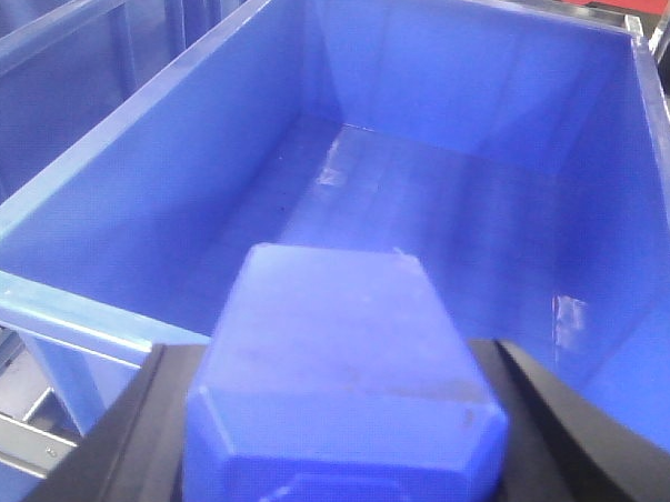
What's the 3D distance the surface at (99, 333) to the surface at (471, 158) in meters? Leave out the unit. 0.476
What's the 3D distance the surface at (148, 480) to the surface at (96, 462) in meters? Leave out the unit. 0.008
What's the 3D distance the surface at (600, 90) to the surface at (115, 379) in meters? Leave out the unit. 0.496
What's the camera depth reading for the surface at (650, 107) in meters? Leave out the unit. 0.417
